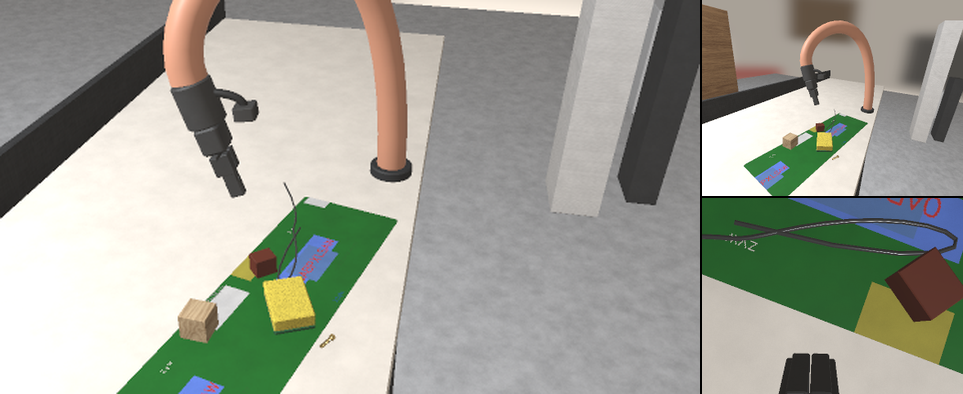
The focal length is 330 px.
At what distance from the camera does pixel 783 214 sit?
24.4 centimetres

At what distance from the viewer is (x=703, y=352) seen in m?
0.227

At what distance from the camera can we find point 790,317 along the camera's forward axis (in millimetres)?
237

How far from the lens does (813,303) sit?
0.240m

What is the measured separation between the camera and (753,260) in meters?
0.238

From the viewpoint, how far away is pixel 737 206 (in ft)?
0.790

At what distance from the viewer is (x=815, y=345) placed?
0.237 meters

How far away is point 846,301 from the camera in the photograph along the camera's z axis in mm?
243

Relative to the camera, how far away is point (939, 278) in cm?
21.8
